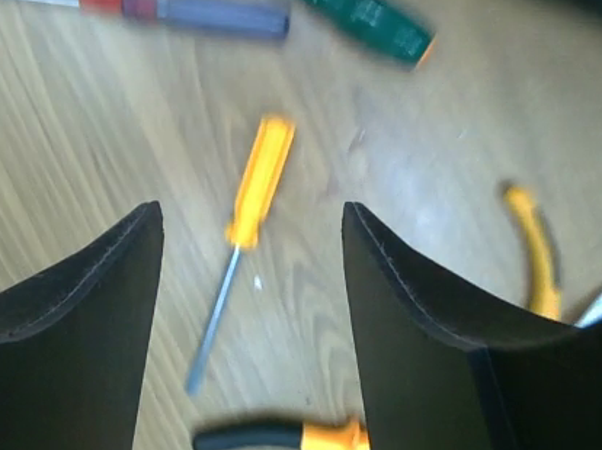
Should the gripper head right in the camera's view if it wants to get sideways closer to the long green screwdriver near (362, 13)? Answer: Yes
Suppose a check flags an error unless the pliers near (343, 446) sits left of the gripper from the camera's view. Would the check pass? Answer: No
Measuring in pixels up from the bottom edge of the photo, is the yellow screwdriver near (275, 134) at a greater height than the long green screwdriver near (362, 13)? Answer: No
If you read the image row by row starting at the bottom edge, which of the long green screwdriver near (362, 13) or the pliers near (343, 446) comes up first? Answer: The pliers
